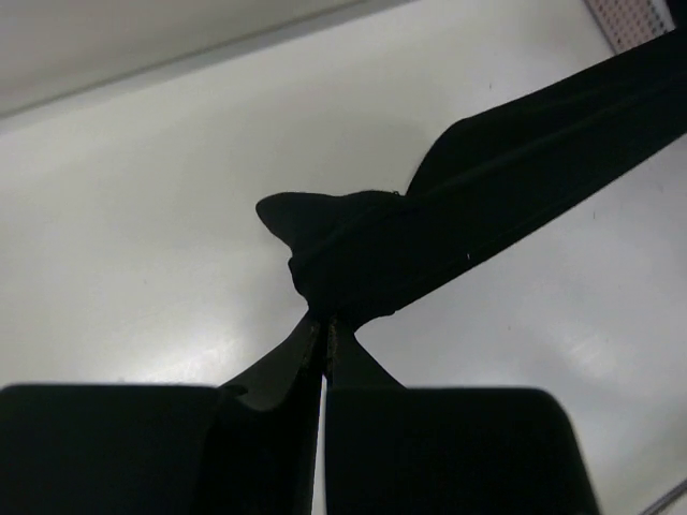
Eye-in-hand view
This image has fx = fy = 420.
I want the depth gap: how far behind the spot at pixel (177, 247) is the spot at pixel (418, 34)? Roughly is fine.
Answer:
9 cm
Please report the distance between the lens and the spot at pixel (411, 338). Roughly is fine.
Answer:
48 cm
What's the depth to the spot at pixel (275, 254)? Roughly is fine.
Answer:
46 cm
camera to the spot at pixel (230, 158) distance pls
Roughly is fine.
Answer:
47 cm
